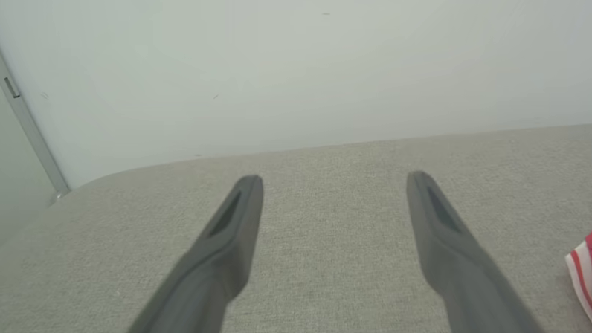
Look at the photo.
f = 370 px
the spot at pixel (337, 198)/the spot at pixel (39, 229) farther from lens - The spot at pixel (39, 229).
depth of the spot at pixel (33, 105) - 734 mm.
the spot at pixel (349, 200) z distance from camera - 362 mm.
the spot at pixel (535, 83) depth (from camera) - 587 mm.
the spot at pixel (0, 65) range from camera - 679 mm.
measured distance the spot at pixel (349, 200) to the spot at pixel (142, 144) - 524 mm.
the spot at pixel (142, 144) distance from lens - 749 mm.
